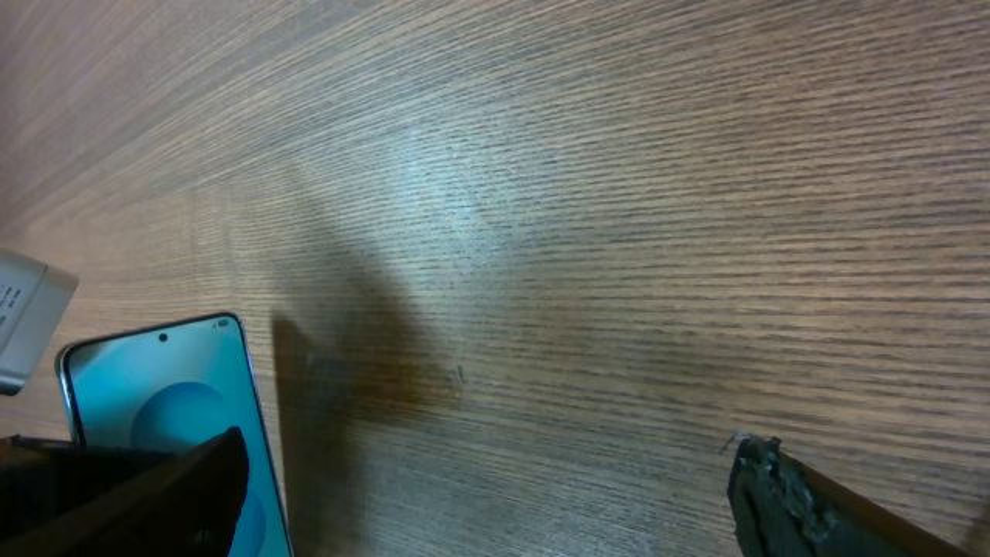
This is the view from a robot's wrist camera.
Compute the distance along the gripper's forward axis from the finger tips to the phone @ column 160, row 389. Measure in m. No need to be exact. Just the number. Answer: 0.06
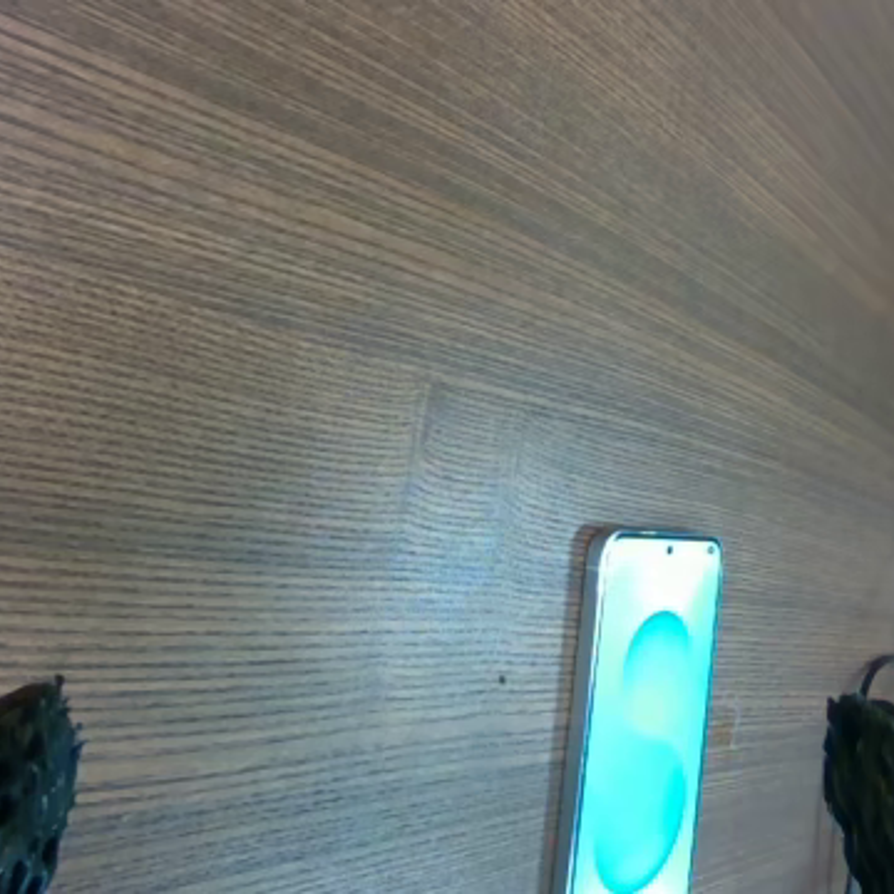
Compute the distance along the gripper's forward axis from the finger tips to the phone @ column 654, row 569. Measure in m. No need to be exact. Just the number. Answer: 0.15
